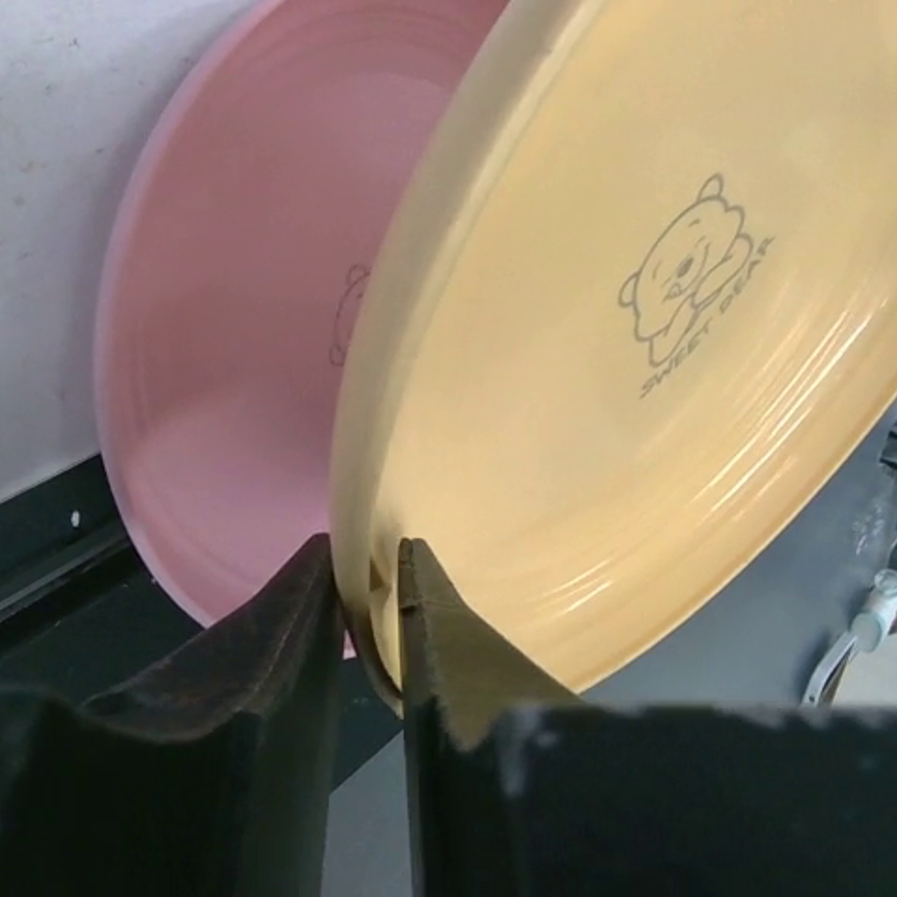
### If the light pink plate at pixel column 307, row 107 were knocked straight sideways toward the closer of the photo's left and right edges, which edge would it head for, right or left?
left

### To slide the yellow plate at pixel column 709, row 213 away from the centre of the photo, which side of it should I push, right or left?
left

